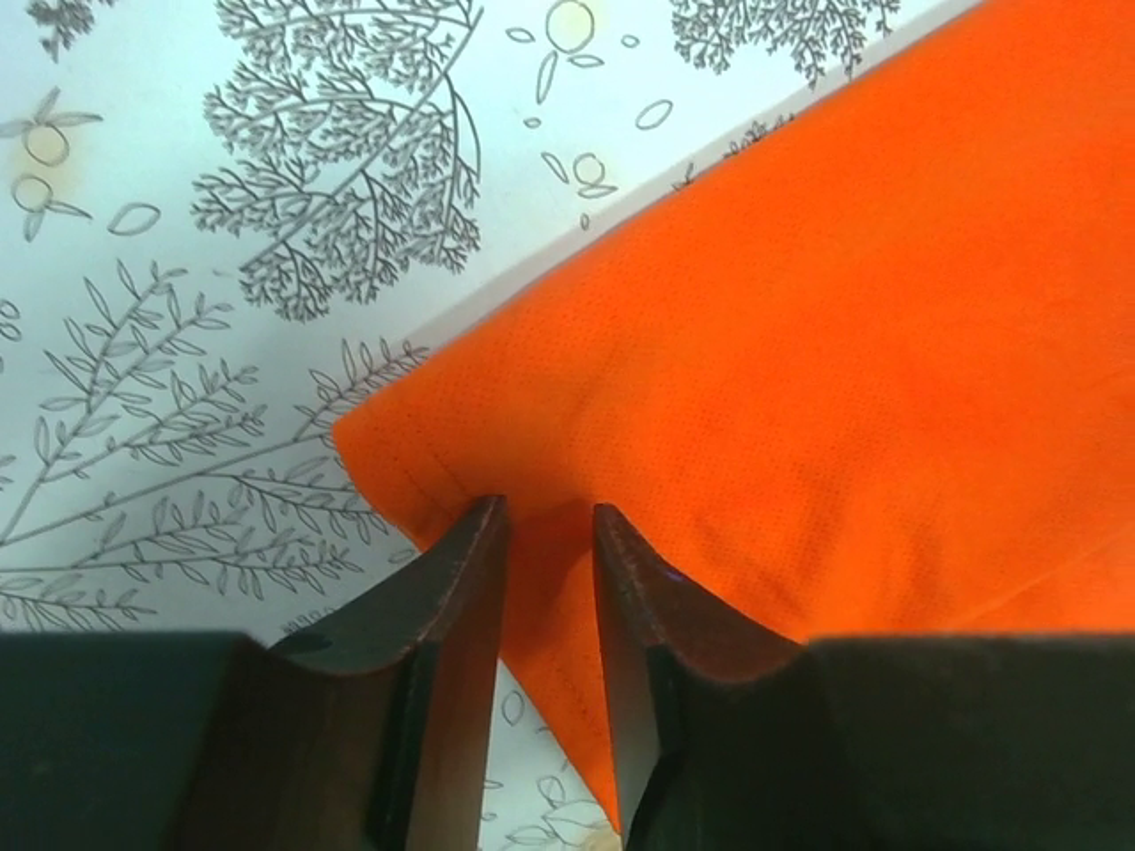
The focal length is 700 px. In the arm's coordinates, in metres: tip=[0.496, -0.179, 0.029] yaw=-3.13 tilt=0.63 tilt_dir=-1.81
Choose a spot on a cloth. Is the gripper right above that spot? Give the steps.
Cloth: pixel (841, 373)
Spot straight below the gripper: (544, 510)
Error right in the image ≈ 0.066 m
Error up in the image ≈ 0.029 m
Image right, in the arm's axes = (cos(yaw), sin(yaw)) = (cos(-3.13), sin(-3.13)) = (-1.000, -0.012)
Image up, in the arm's axes = (-sin(yaw), cos(yaw)) = (0.012, -1.000)
Move = error right · image right + error up · image up = 0.066 · (-1.000, -0.012) + 0.029 · (0.012, -1.000) = (-0.066, -0.030) m
New position = tip + move = (0.496, -0.179) + (-0.066, -0.030) = (0.430, -0.209) m
Length of the move = √((-0.066)² + (-0.030)²) = 0.072 m
Lined up (within 0.02 m)? 0.072 ≥ 0.02, so no
